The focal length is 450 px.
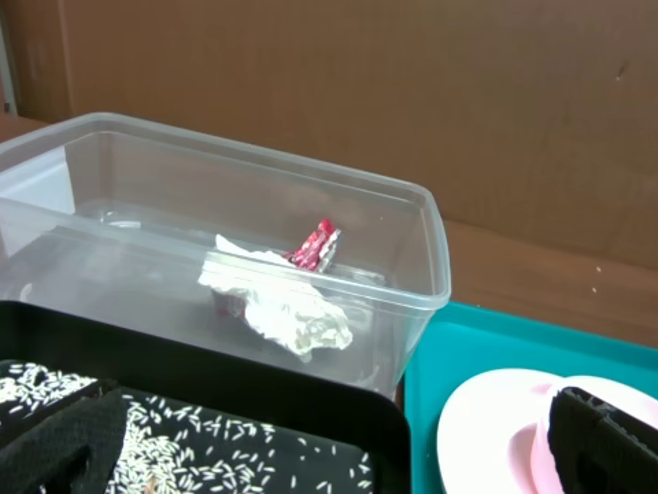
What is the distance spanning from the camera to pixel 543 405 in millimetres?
311

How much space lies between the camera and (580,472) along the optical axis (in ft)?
0.274

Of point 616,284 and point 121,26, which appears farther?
point 121,26

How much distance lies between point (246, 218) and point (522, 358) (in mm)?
284

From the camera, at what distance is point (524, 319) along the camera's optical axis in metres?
0.409

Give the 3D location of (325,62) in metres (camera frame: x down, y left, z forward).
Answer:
(-0.230, 0.004, 0.555)

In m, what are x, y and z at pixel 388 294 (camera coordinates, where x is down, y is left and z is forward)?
(0.026, -0.033, 0.247)

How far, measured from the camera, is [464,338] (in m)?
0.394

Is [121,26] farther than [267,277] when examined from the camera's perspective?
Yes

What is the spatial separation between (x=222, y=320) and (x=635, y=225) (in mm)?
568

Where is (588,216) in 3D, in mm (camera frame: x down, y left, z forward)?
(-41, -349, 586)

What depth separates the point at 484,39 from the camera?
1.660 feet

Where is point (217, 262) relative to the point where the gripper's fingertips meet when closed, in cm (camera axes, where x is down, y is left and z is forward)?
(-2.5, 6.5, 16.1)

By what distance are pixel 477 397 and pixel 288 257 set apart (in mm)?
186

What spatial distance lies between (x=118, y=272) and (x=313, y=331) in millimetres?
127

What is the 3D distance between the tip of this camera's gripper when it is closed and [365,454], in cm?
20.1

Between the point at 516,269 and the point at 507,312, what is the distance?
101 mm

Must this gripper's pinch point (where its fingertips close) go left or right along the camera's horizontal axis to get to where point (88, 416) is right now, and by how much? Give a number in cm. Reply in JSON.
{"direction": "left", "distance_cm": 4.6}

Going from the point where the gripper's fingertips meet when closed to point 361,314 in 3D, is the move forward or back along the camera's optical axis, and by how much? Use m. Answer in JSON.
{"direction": "forward", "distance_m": 0.170}

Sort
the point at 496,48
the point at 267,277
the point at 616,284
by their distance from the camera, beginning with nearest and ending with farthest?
the point at 267,277 → the point at 496,48 → the point at 616,284

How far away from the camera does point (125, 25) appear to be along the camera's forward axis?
588mm

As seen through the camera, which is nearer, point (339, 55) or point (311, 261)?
point (311, 261)

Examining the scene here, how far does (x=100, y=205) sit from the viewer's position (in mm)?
428

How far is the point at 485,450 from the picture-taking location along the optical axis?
0.904 feet

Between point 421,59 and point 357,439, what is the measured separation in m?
0.439

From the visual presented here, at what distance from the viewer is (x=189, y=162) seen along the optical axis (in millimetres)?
410

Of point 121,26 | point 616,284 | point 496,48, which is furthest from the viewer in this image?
point 121,26
